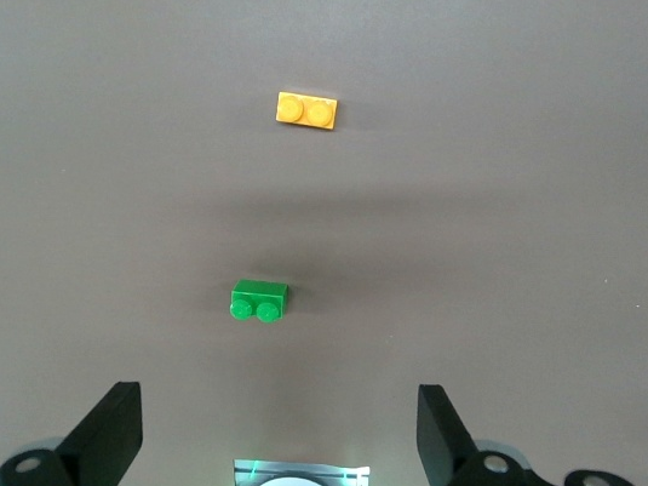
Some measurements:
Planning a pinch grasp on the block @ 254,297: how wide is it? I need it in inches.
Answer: about 2.6 inches
